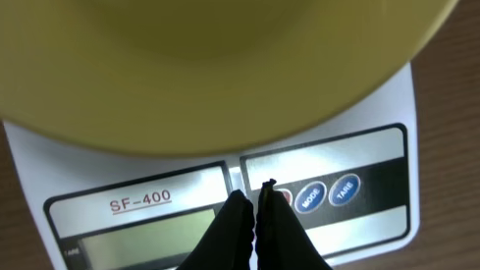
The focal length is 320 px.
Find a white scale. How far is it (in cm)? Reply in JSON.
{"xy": [125, 209], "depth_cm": 12.0}
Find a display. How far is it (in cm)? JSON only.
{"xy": [160, 240], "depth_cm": 12.5}
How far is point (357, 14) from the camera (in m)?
0.077
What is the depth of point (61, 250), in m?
0.120
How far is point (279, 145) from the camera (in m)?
0.123
